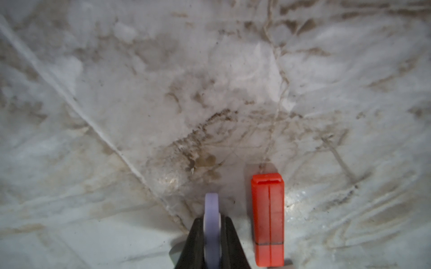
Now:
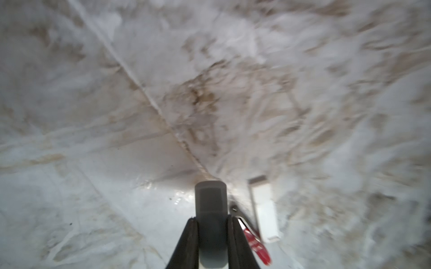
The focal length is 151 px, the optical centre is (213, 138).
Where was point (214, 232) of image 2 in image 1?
moved
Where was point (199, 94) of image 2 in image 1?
[194, 157]
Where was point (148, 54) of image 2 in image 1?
[121, 108]
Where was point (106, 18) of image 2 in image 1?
[63, 65]
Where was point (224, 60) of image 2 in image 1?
[229, 110]
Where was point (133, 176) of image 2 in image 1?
[121, 251]
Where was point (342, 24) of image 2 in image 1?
out of view
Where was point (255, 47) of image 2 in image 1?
[278, 86]
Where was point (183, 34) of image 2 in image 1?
[165, 77]
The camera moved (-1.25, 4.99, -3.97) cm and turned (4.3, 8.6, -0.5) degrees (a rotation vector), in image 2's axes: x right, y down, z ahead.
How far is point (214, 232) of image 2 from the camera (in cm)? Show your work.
Match in image 1: it moved, so can't triangulate
Estimated depth ≈ 8.4 cm
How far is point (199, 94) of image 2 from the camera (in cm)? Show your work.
Match in image 1: (194, 157)
Lens distortion: small
With the camera's turn undone = (194, 157) rotated by (-4.3, -8.6, 0.5) degrees = (170, 169)
Shift in y = 169 - 94 = 75 px
Pixels from centre = 169 - 138 = 31 px
Depth = (focal length * move down - pixels from centre * move ahead) / shift = (151 * 4.99 - 31 * (-3.97)) / 75 = (753.49 - (-123.07)) / 75 = 876.56 / 75 = 11.7 cm
